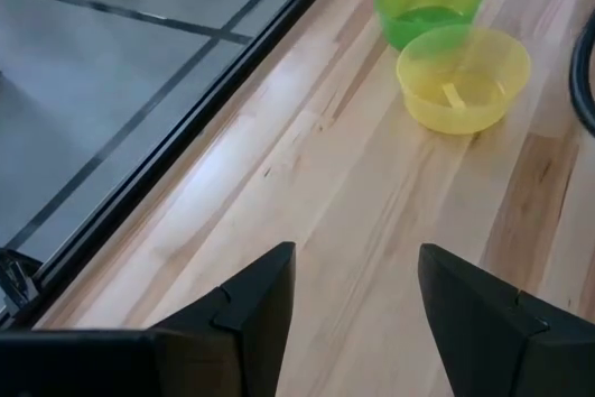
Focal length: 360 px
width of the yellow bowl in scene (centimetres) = 11.5
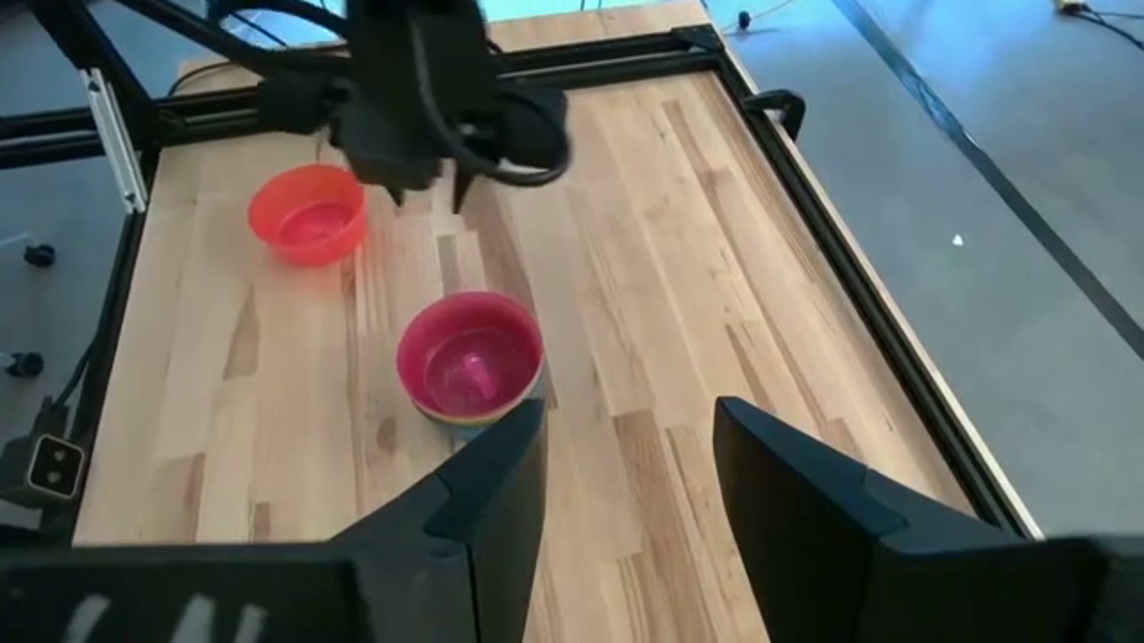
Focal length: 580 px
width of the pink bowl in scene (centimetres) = 12.1
